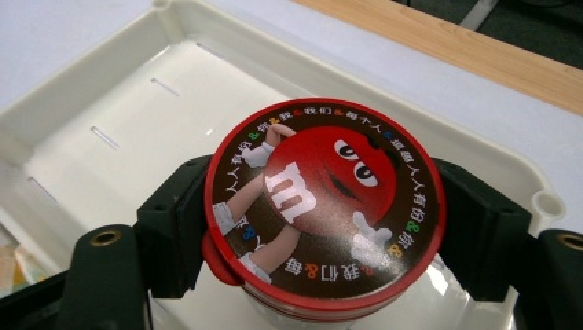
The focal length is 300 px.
Distance (the round tub near (323, 222), point (348, 242)): 0.8 cm
point (213, 128) depth estimate: 23.2 cm
real distance point (541, 193) to point (161, 146): 24.5 cm
sensor-to-point (222, 171) distance: 8.5 cm
distance from camera to point (348, 242): 7.5 cm
estimated depth of the round tub near (323, 222): 7.7 cm
